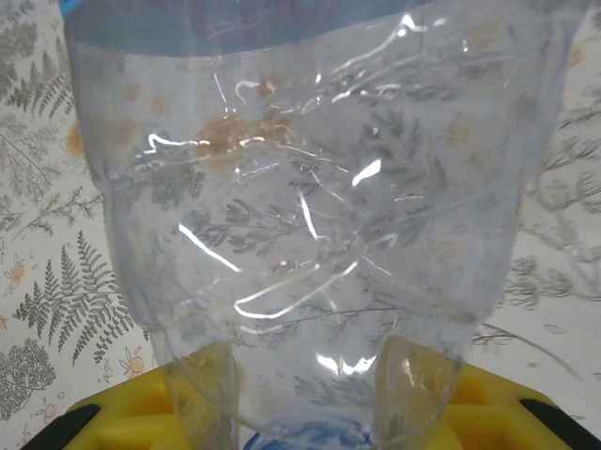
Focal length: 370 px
For this image, determine the depth of the point at (375, 219). Somewhere near 8.4 inches.
Does the bottle at (310, 187) lie beyond 7 inches of the camera? Yes
Is it the case that the point at (131, 44) is closer to the camera than the point at (213, 195)? No
